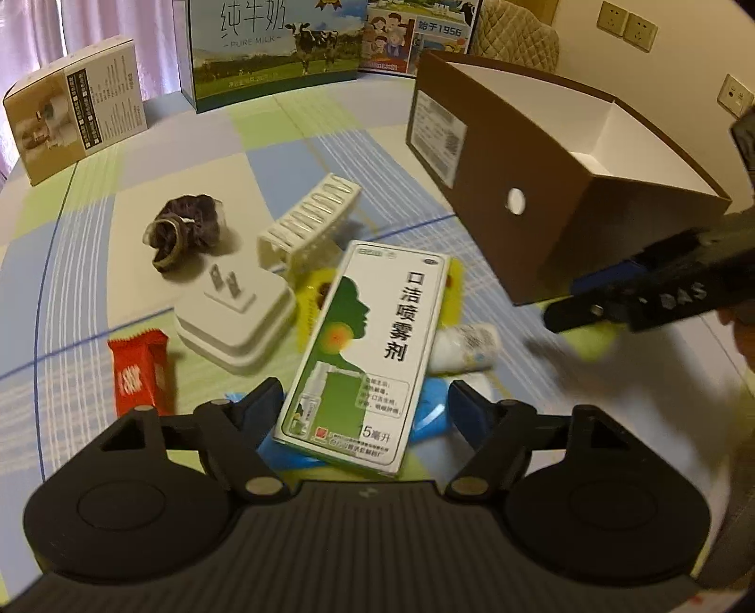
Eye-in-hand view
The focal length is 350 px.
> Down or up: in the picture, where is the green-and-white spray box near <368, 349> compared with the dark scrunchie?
Down
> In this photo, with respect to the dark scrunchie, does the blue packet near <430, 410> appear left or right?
Right
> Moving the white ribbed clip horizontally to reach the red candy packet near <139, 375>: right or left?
Left
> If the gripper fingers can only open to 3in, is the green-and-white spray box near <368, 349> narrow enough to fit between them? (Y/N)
Y
